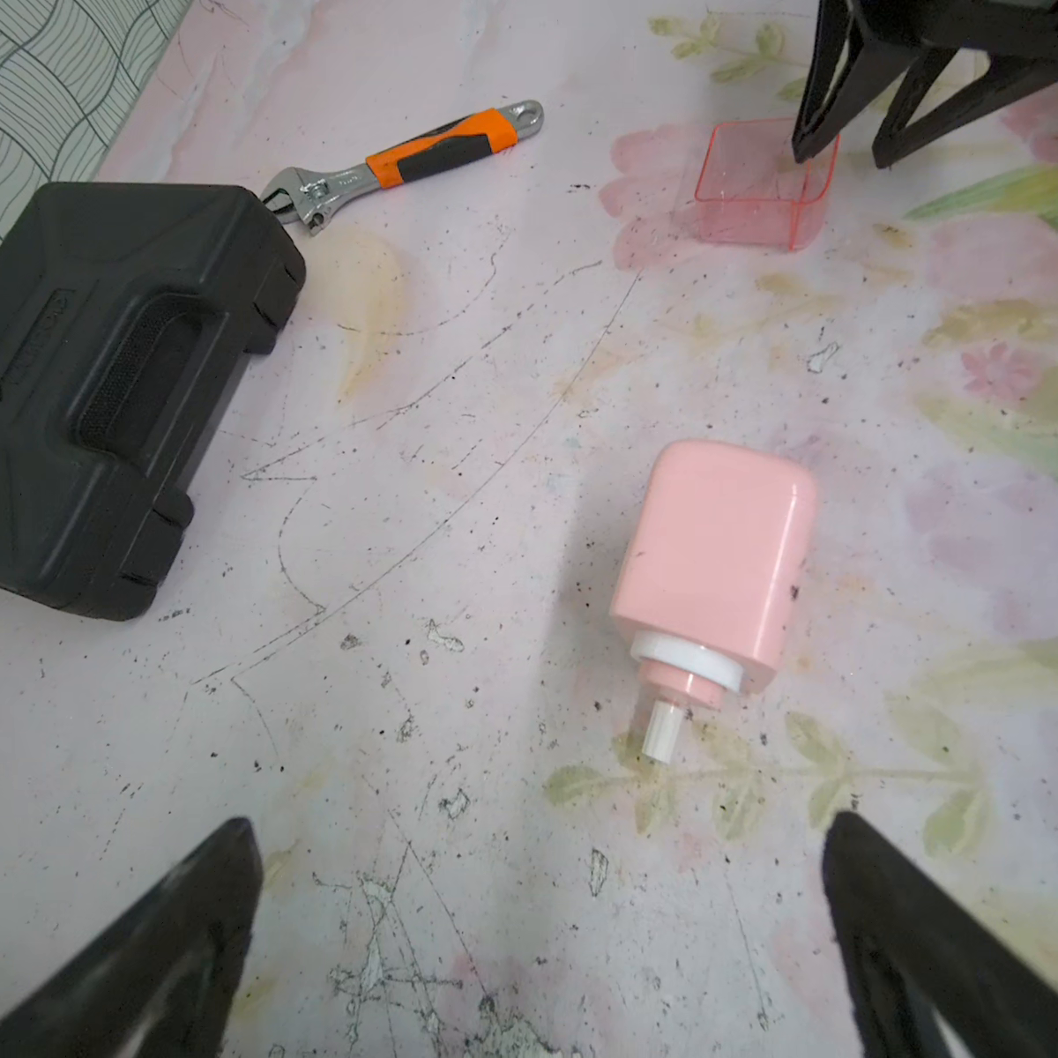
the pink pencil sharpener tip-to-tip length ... 11 cm
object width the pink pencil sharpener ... 5 cm
